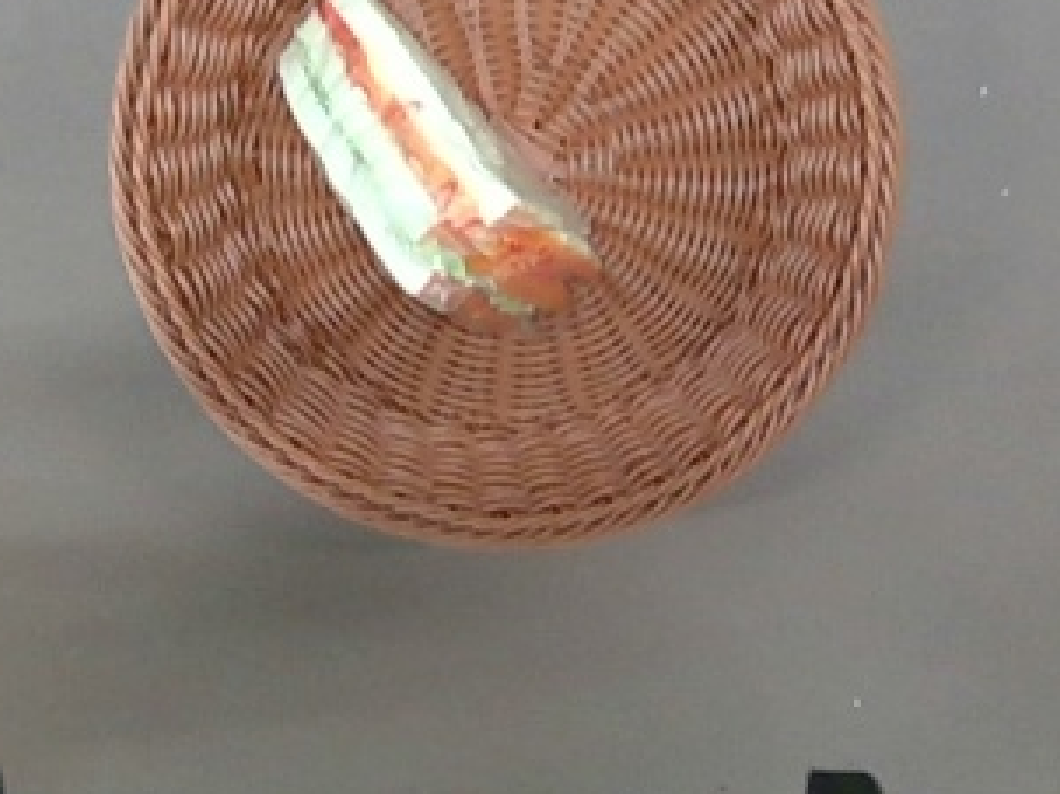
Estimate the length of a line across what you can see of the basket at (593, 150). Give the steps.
Real span ≈ 28.9 cm
Edge pixels: (113, 150), (897, 150)
Span in pixels = 897 − 113 = 784 px
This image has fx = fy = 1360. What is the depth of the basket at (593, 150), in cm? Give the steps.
Distance from the camera = focal length × real span ÷ span in pixels = 1360 × 28.9 ÷ 784 = 50.1 cm
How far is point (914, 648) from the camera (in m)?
0.609
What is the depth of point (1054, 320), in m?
0.574
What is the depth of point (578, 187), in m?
0.541
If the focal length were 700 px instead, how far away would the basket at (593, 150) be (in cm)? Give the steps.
Distance from the camera = focal length × real span ÷ span in pixels = 700 × 28.9 ÷ 784 = 25.8 cm
